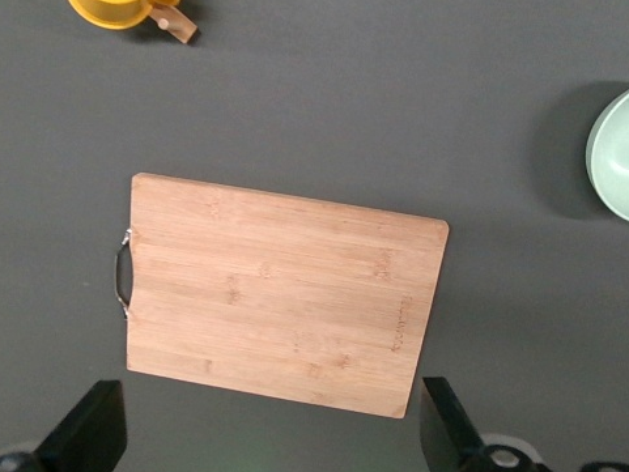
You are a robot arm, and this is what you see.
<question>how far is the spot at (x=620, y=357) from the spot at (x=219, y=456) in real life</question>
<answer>Straight line: 48.3 cm.</answer>
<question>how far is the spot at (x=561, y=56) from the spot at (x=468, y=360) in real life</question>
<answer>Straight line: 32.8 cm.</answer>
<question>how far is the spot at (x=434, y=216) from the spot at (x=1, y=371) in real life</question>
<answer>Straight line: 55.9 cm.</answer>
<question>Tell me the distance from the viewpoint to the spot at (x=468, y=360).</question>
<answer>57.2 cm, roughly.</answer>
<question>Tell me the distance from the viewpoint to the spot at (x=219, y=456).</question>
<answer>The depth is 64.1 cm.</answer>
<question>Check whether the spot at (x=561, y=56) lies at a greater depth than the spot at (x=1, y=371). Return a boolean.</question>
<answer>false</answer>
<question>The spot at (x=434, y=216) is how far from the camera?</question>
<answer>About 52.3 cm from the camera.</answer>
